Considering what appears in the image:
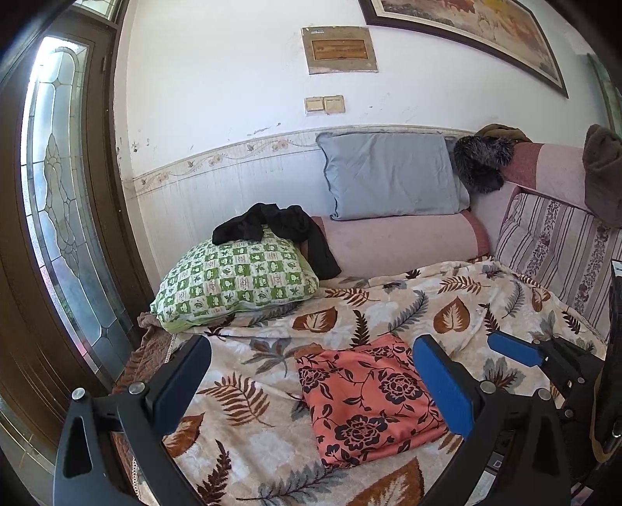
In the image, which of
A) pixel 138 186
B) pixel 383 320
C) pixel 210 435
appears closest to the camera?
pixel 210 435

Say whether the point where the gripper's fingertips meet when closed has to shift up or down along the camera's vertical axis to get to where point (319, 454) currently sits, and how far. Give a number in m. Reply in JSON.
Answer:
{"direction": "down", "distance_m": 0.243}

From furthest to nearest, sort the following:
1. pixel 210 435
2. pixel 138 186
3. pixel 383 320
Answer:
pixel 138 186, pixel 383 320, pixel 210 435

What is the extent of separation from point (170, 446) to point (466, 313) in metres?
0.799

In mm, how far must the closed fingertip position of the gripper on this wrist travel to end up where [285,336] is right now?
492

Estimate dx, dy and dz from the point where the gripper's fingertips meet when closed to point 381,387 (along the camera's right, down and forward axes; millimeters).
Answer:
(126, 177, 240)

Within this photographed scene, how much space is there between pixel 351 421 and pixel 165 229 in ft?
3.867

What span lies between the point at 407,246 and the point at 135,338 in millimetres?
1279

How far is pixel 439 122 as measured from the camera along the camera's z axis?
881 millimetres

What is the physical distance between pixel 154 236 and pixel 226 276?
749 mm

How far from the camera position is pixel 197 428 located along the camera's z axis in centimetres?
34.5

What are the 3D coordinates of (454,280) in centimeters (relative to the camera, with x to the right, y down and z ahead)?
(50.8, 4.4, 73.1)

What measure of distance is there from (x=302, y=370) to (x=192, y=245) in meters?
0.936

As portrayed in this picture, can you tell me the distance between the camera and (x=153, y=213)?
40.05 inches

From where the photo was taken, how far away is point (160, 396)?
0.207 feet

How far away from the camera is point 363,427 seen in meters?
0.300

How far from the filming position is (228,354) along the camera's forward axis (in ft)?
1.838

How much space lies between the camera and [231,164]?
3.117 feet

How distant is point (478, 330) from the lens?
1.653 ft

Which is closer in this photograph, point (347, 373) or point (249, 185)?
point (347, 373)

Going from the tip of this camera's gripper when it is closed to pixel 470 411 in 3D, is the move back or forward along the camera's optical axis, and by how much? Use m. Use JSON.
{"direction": "back", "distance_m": 0.077}

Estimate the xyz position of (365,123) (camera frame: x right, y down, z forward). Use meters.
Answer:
(0.246, -0.635, 0.899)

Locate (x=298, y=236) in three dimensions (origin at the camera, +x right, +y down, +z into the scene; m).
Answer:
(-0.040, -0.109, 0.833)

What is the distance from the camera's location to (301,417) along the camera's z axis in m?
0.380

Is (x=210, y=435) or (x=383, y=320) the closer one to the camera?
(x=210, y=435)

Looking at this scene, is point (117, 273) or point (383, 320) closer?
point (383, 320)
